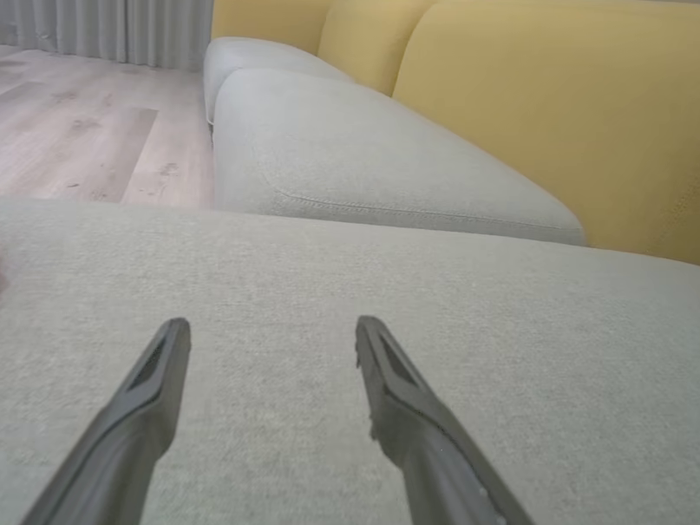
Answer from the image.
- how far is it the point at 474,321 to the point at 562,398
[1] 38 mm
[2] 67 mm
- [2]
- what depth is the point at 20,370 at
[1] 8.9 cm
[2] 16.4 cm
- [2]
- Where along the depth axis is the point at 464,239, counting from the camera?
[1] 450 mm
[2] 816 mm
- [1]
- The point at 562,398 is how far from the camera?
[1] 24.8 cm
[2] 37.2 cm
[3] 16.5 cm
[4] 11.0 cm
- [1]
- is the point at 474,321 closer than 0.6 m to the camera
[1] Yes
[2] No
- [1]
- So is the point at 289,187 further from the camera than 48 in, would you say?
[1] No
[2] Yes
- [1]
